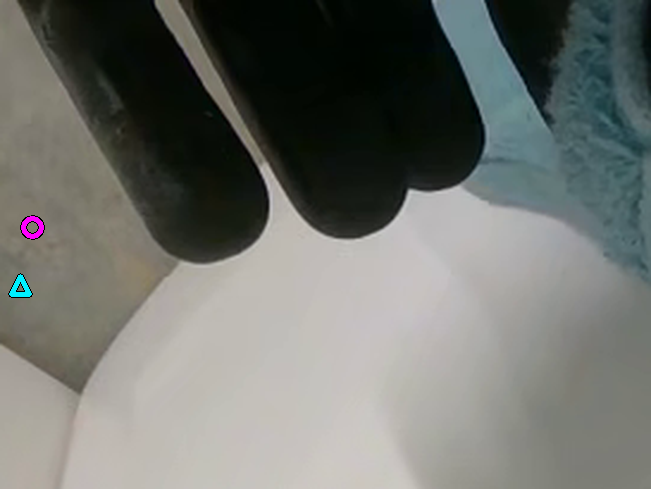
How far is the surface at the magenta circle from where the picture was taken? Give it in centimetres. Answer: Roughly 61.8cm from the viewpoint.
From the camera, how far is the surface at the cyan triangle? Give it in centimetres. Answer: The depth is 62.6cm.
